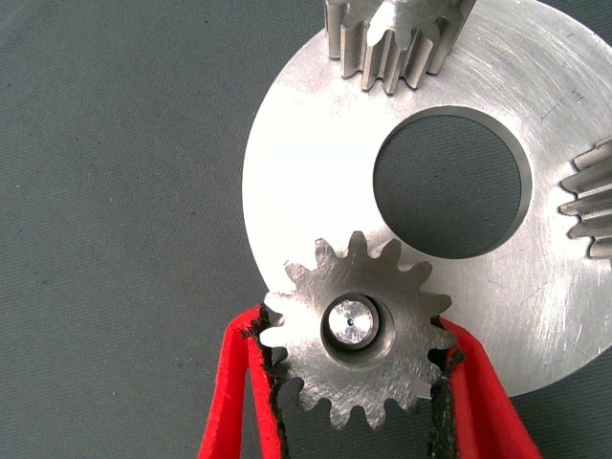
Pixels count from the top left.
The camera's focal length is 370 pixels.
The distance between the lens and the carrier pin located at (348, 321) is 79mm.
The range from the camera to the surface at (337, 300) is 79mm.
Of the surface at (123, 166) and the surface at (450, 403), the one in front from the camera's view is the surface at (450, 403).
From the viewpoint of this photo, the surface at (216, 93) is 130mm away.
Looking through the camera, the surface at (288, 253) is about 119mm away.
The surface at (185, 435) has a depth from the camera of 119mm.
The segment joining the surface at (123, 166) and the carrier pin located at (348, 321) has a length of 98mm.
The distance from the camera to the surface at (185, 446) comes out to 119mm.
